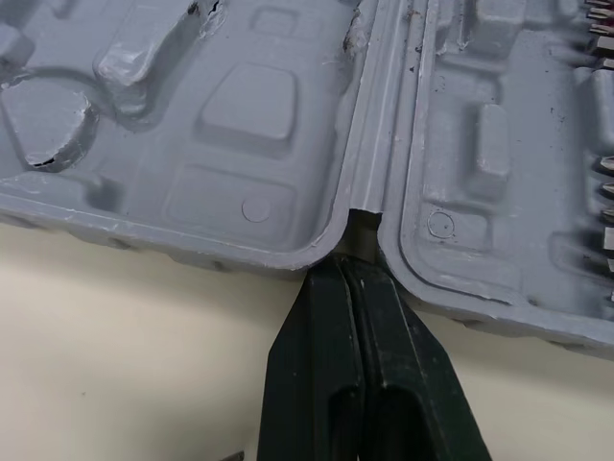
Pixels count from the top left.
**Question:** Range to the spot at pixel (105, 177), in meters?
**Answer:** 0.097

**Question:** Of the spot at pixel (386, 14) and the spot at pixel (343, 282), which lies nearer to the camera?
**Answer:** spot at pixel (343, 282)

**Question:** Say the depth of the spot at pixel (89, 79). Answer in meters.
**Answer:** 0.105

